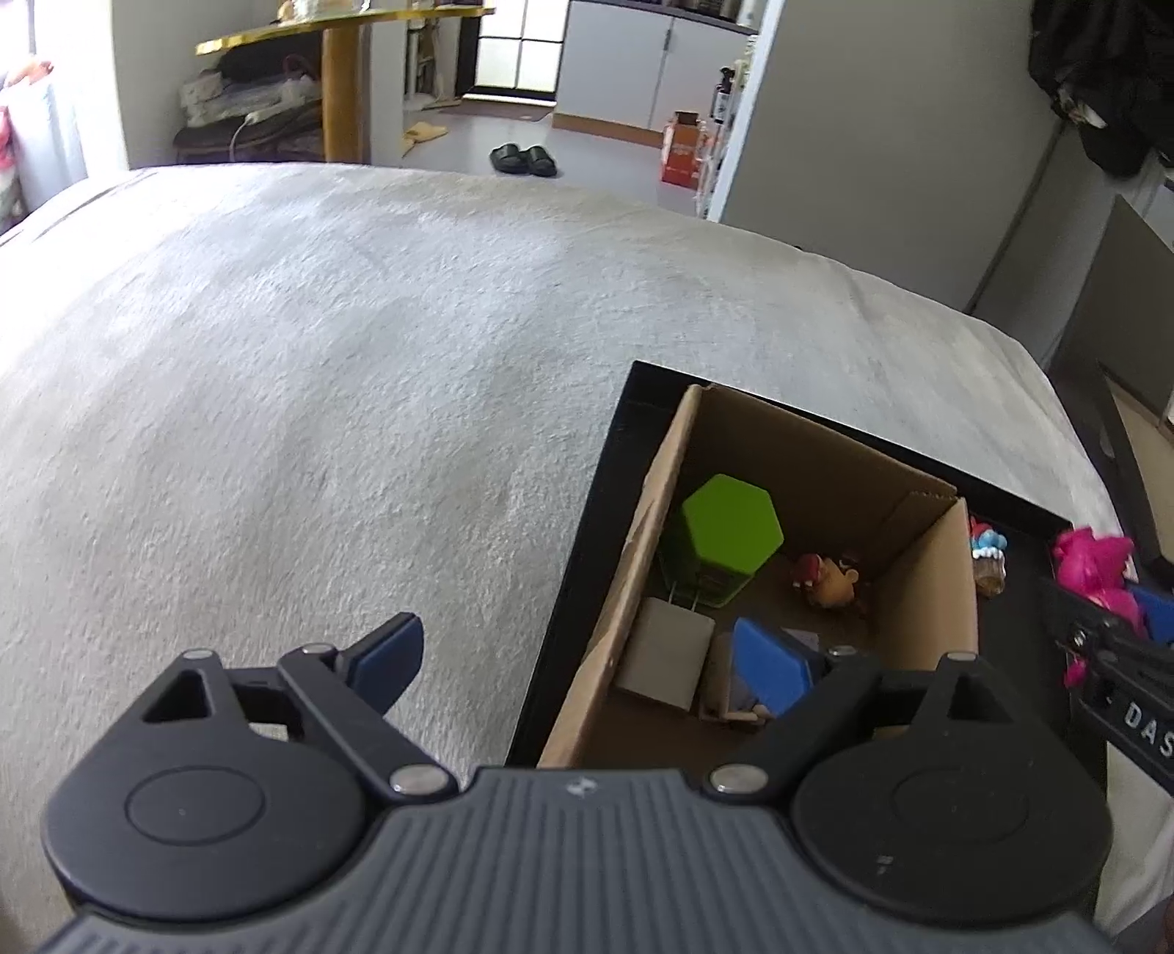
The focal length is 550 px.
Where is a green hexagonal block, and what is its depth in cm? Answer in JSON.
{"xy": [723, 531], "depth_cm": 24.0}
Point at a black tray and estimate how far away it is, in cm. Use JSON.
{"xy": [1012, 634], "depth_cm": 29.4}
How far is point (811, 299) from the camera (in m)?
0.55
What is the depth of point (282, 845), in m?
0.04
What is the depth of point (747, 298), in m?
0.53
